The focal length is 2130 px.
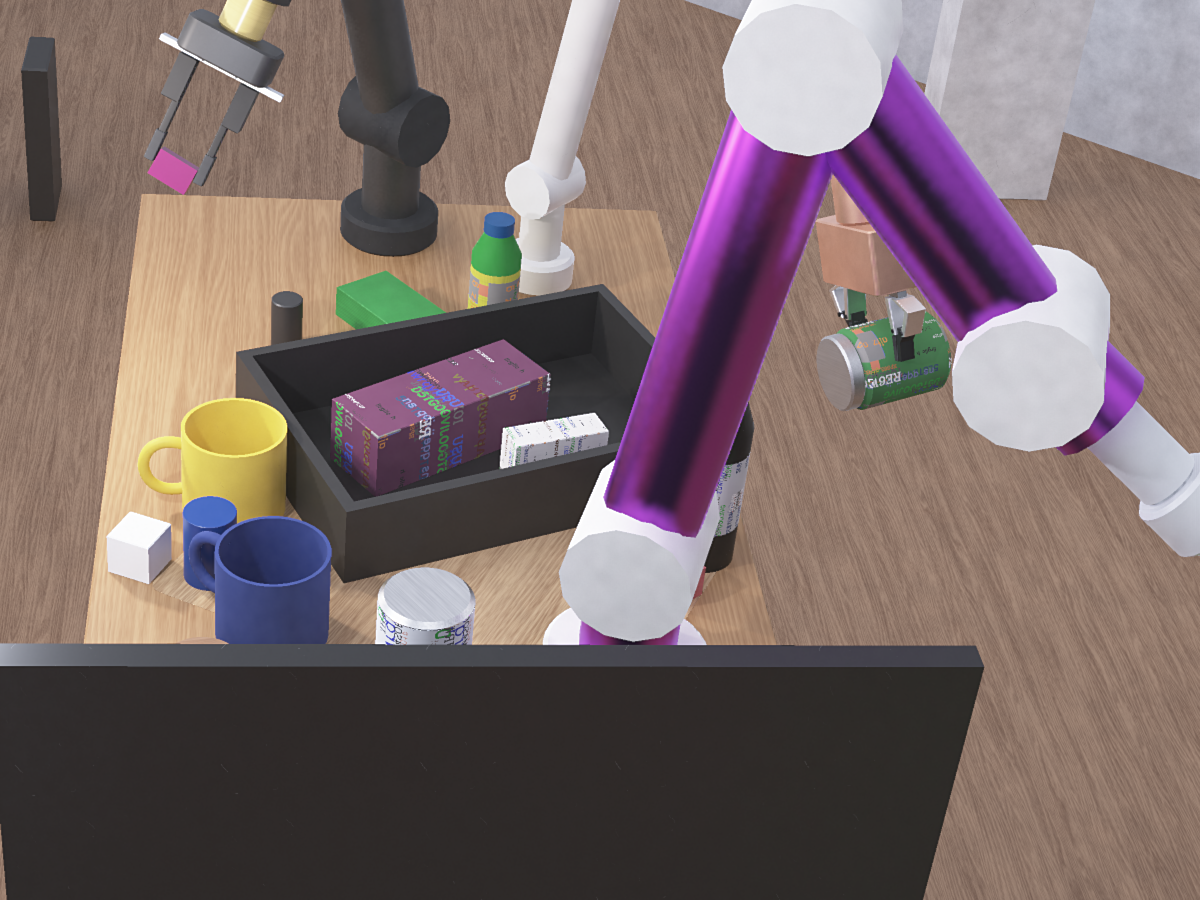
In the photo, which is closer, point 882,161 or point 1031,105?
point 882,161

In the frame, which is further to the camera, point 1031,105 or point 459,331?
point 1031,105

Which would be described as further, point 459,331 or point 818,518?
point 818,518

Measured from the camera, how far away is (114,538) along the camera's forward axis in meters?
1.75

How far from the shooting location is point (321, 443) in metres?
1.95

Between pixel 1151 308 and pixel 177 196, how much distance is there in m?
2.51

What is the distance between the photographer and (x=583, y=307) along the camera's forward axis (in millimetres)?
2086

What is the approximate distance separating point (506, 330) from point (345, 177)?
2417mm

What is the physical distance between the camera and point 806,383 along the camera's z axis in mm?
3912

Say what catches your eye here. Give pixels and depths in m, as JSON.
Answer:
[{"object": "jar", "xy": [874, 367], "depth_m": 1.965}, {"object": "bottle", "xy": [495, 263], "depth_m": 2.082}]

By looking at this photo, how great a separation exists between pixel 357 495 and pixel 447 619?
12.81 inches

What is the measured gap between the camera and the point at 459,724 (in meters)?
1.27

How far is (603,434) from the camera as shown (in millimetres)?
1884

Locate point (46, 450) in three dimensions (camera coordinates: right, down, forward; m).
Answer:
(-0.912, 0.001, 3.508)

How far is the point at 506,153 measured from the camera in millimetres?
4551

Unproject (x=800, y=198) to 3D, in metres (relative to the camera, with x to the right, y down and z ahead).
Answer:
(0.134, -0.168, 1.421)

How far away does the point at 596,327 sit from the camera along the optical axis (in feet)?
6.90

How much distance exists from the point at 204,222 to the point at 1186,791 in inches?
66.58
